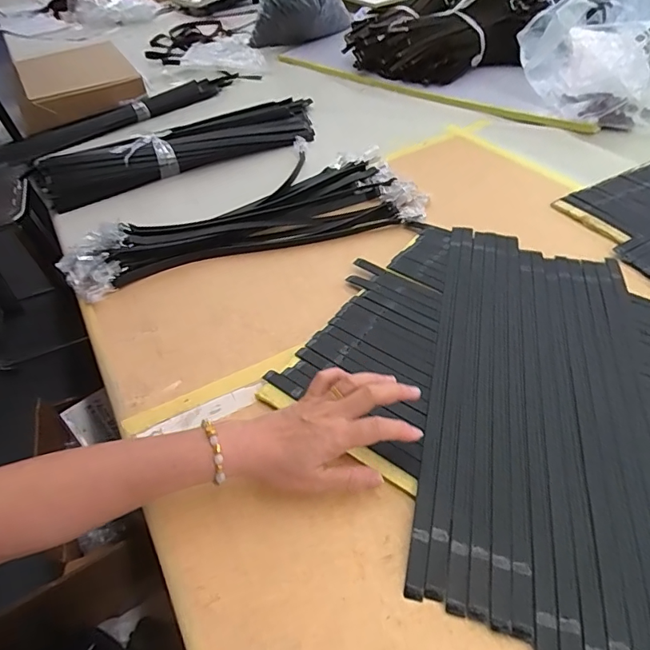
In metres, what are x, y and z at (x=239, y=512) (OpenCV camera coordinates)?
(-0.078, 0.171, 0.432)

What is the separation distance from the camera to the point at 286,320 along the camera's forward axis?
605 millimetres

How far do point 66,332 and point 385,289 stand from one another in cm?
137.2

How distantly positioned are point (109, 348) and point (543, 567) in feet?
1.718

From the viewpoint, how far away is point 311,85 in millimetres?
1175

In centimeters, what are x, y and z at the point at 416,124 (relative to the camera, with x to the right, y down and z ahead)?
(20.1, -44.3, 102.1)

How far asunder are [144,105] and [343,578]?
3.715 ft

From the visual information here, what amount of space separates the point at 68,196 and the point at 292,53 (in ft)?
3.044

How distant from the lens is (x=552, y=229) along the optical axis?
70.3 cm

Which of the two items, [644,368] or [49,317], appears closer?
[644,368]

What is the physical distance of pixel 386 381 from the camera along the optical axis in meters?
0.443

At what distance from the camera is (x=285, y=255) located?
72.2cm

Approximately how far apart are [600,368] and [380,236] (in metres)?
0.361

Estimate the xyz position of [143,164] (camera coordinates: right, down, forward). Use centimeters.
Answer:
(-34.4, -30.5, 87.8)

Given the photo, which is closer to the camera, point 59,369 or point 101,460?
point 101,460

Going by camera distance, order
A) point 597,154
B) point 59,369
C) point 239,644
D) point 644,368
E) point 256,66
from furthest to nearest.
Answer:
point 59,369 → point 256,66 → point 597,154 → point 644,368 → point 239,644

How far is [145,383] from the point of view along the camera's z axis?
1.825 ft

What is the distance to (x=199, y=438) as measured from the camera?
1.356 ft

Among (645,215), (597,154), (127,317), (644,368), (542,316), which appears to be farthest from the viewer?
(597,154)

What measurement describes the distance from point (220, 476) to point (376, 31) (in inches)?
46.69

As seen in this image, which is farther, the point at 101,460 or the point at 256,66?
the point at 256,66

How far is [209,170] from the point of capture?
0.920 metres

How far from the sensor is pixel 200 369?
0.566 meters
